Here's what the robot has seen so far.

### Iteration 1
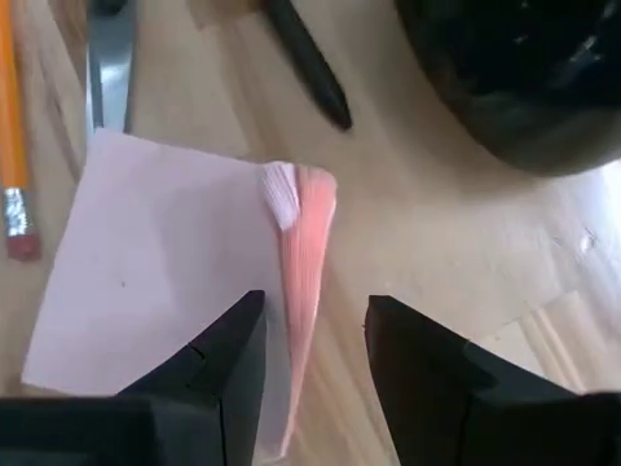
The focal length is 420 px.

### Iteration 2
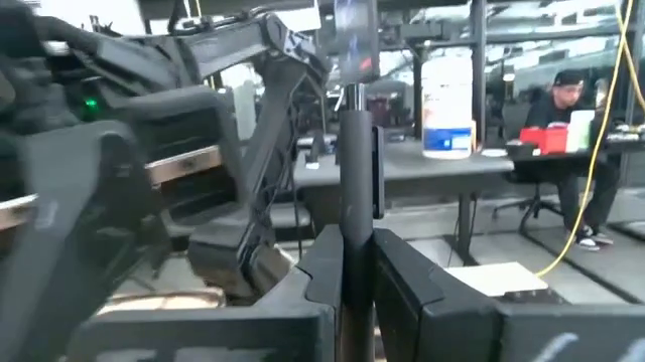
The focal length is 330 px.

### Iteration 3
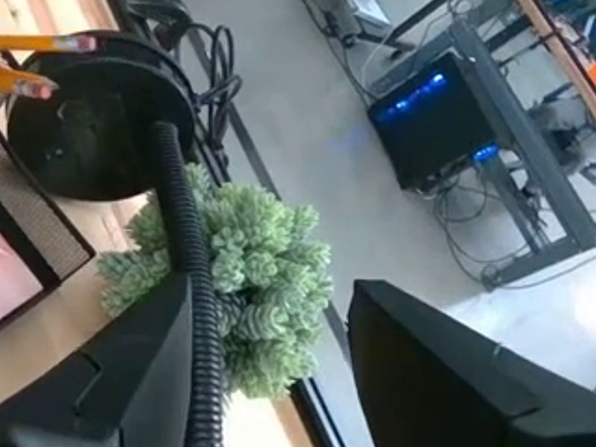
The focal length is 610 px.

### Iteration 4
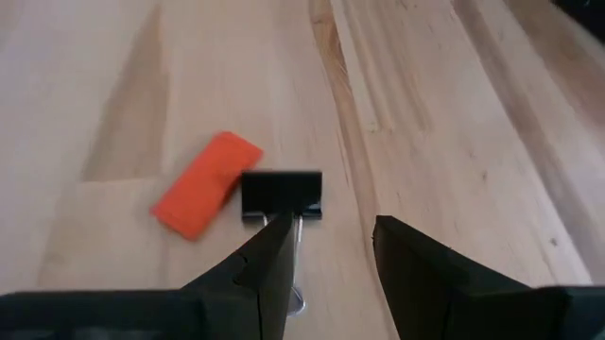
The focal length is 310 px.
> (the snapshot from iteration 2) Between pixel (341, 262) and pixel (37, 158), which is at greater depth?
pixel (37, 158)
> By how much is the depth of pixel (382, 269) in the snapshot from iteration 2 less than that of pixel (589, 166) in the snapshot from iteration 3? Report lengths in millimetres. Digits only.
2803
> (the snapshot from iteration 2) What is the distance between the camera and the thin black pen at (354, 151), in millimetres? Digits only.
97
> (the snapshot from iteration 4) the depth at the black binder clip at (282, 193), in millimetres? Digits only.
121
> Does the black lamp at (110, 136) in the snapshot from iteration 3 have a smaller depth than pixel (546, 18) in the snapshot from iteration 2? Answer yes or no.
Yes.
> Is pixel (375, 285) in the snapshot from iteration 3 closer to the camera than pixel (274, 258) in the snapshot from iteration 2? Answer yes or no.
Yes.
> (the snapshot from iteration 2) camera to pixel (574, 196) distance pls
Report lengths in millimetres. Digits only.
2195
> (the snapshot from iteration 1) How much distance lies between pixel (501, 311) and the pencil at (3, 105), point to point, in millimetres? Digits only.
173
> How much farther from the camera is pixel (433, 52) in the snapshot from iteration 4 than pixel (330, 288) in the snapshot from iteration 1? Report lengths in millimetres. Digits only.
50
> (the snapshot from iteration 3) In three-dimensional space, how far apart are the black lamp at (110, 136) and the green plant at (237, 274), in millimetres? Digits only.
130
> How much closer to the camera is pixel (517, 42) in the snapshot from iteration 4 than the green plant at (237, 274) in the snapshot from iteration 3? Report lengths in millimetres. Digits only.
123
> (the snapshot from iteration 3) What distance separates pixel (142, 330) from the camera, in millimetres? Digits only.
79
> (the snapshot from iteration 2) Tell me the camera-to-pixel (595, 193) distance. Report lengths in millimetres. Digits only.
2288
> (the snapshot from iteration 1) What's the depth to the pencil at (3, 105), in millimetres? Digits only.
123
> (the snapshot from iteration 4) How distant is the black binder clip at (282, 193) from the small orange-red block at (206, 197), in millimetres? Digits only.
30
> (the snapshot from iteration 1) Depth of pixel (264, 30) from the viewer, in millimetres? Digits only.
148
